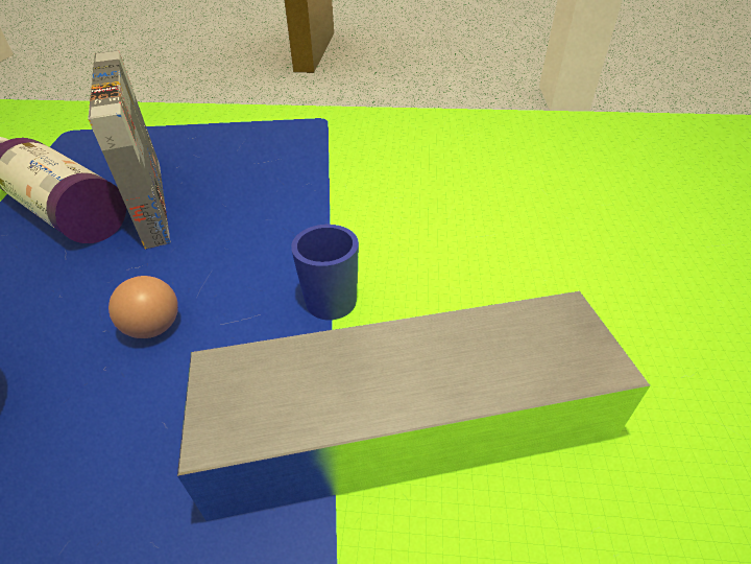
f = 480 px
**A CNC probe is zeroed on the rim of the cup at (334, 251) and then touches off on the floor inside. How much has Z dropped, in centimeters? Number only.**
4.9

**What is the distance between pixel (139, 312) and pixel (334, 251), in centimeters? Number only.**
13.6

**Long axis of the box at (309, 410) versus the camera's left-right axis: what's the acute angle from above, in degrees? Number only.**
11

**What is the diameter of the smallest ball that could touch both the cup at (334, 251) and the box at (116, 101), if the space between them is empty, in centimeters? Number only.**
13.9

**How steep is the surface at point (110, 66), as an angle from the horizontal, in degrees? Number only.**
0

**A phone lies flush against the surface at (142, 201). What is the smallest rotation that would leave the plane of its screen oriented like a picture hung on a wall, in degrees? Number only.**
0

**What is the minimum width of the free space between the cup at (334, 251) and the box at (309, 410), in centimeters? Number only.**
5.2

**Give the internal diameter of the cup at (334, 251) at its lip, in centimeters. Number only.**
3.7

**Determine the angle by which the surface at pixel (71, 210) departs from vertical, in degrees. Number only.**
0

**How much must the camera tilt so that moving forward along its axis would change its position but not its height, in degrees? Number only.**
43

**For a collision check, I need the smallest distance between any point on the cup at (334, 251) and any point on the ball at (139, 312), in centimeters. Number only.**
8.5

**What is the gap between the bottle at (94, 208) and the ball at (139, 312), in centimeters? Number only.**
10.6

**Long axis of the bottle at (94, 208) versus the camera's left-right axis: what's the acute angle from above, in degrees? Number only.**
38

